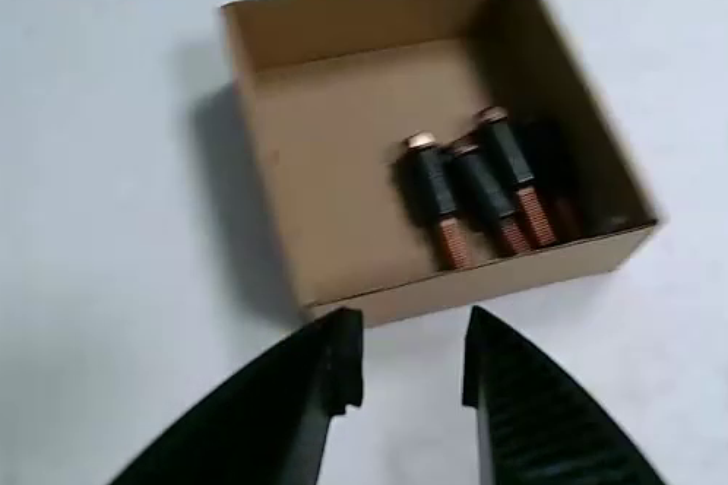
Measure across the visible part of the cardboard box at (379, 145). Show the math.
Physical size ≈ 15.4 cm
Opposite edges: (262, 173), (594, 96)
Size in pixels = sqrt((594 - 262)^2 + (173 - 96)^2) = 341 px
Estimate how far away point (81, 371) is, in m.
0.284
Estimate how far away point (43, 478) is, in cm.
26.6
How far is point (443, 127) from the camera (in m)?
0.349
